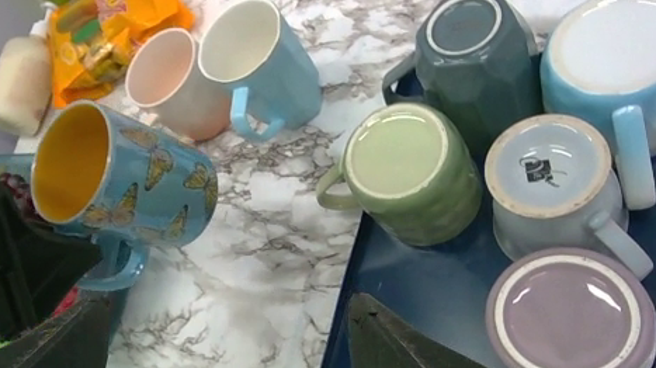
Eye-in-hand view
Seen from the wrist camera, if a straight sideways move brings the gripper against the purple cup, which side of the purple cup, right or left, stays untouched?
A: left
B: right
B
Sweeping a vertical line from the image's left edge toward its right, would it reach the purple cup before the blue mug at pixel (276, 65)?
A: no
B: yes
A
If the gripper always grabs whichever remaining object is closest to the camera, would it grab the blue mug later than the purple cup?
A: yes
B: no
A
If the picture were mirrored top-to-bottom, would the purple cup then sit nearer the bottom edge than the blue mug?
A: yes
B: no
B
